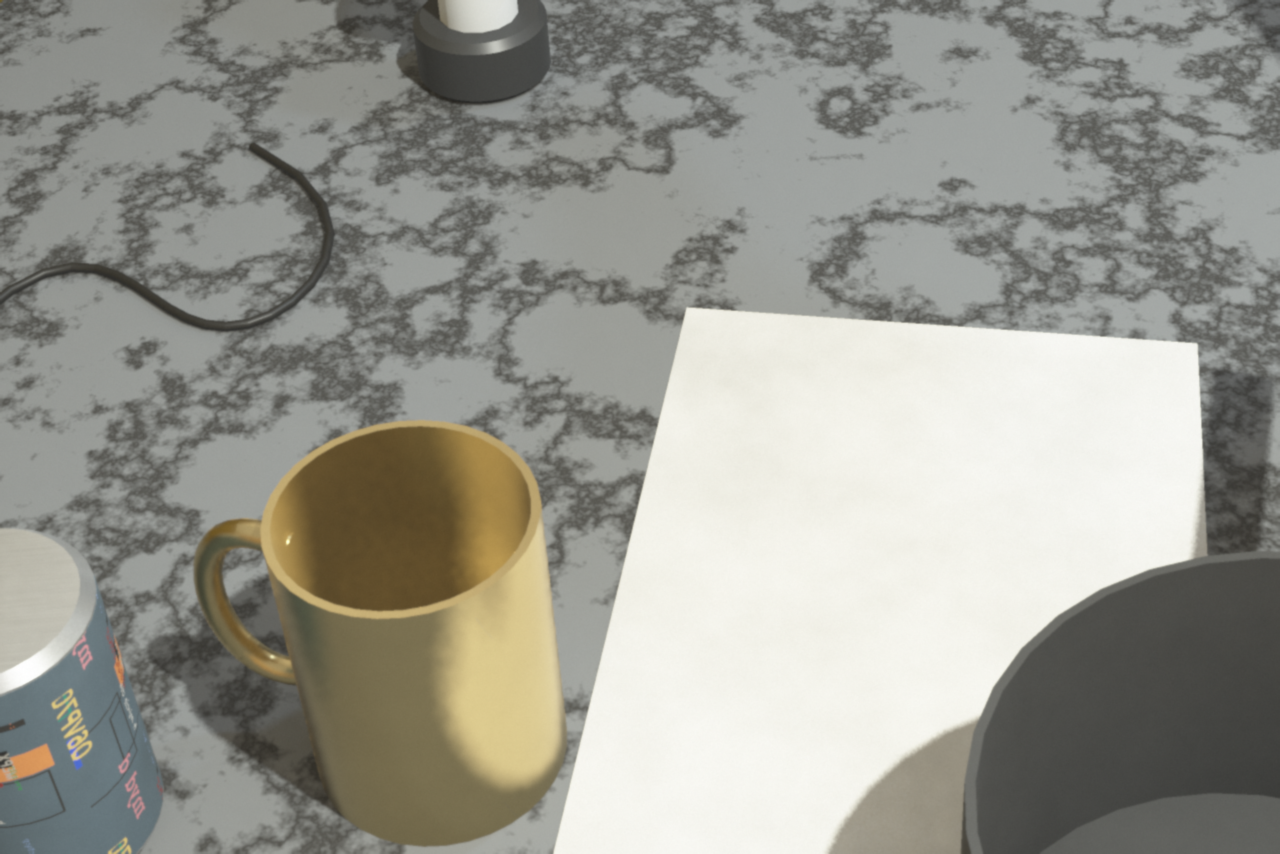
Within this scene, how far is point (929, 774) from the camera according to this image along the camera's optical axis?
0.693 m

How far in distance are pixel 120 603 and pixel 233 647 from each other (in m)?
0.095

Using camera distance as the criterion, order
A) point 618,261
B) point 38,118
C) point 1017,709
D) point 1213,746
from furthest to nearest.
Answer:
1. point 38,118
2. point 618,261
3. point 1213,746
4. point 1017,709

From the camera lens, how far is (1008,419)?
0.824 metres

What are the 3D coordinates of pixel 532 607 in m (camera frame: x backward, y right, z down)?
(-0.639, -0.034, 0.057)

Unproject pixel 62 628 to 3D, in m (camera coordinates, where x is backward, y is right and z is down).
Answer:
(-0.614, -0.177, 0.062)

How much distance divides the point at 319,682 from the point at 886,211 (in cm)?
40.9

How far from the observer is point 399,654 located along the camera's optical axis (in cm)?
61.5

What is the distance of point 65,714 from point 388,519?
5.09 inches

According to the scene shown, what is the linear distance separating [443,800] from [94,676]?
0.121 metres

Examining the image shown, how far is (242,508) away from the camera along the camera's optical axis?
0.808 meters

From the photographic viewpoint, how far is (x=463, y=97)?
3.324ft

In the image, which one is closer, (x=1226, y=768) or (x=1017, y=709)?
(x=1017, y=709)

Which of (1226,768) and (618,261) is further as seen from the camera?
(618,261)

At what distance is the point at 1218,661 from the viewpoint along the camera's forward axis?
2.077ft

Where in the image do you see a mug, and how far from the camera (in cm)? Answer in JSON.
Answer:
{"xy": [420, 681], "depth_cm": 62.5}

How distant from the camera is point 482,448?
665mm

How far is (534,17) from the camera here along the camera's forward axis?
1011 mm
